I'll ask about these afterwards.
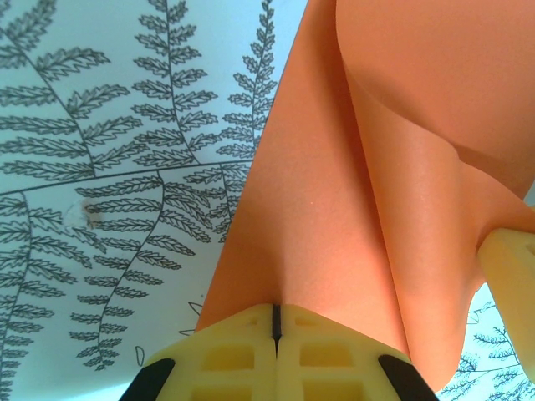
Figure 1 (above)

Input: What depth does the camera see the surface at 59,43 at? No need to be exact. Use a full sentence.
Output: Relative to the camera, the surface at 59,43 sits at a depth of 6 cm.
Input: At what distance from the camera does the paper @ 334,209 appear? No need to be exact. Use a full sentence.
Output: Relative to the camera, the paper @ 334,209 sits at a depth of 9 cm.
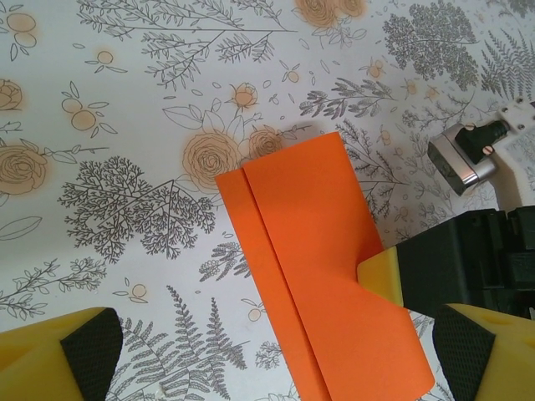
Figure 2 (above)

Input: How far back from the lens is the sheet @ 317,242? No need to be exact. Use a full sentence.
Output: The sheet @ 317,242 lies at roughly 22 cm from the camera.
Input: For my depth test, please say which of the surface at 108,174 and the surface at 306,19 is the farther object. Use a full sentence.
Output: Comparing how far the surface at 108,174 and the surface at 306,19 are from the camera, the farther is the surface at 306,19.
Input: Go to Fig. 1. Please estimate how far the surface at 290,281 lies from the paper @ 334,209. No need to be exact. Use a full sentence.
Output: A string stretched from the surface at 290,281 to the paper @ 334,209 would measure 2 cm.
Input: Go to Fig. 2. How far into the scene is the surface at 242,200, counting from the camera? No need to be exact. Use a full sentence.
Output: The distance from the camera to the surface at 242,200 is 22 cm.
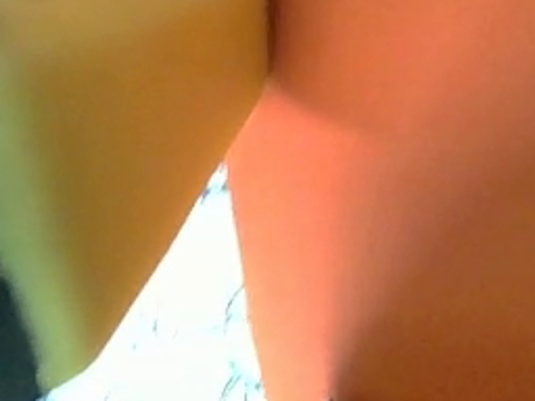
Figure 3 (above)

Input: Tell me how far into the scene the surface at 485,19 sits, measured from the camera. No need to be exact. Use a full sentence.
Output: In this image, the depth of the surface at 485,19 is roughly 6 cm.
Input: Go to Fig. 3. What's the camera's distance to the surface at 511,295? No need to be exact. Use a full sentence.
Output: As far as I can tell, the surface at 511,295 is 7 cm from the camera.
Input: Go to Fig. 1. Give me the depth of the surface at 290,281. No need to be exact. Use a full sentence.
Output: The scene depth at the surface at 290,281 is 9 cm.
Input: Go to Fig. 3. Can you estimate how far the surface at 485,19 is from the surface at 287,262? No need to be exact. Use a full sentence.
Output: The 3D distance between the surface at 287,262 and the surface at 485,19 comes to 4 cm.
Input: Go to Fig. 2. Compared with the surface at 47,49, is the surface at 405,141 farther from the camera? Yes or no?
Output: yes
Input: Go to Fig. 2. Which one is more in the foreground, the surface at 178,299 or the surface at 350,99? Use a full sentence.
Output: Checking the surface at 178,299 against the surface at 350,99, the one with less depth is the surface at 178,299.
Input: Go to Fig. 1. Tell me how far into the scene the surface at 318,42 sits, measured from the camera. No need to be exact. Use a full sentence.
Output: In camera coordinates, the surface at 318,42 has a depth of 7 cm.
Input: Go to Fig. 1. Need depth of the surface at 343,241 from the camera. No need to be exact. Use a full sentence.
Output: The surface at 343,241 lies at roughly 9 cm from the camera.
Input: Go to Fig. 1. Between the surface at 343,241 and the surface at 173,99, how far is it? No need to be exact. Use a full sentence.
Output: A string stretched from the surface at 173,99 to the surface at 343,241 would measure 6 cm.
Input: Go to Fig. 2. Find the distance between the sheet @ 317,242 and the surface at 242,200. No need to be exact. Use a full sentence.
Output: The direct distance between the sheet @ 317,242 and the surface at 242,200 works out to 6 cm.
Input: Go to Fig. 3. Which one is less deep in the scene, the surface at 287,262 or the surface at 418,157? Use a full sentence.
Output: Between the surface at 418,157 and the surface at 287,262, the nearer to the camera turns out to be the surface at 418,157.
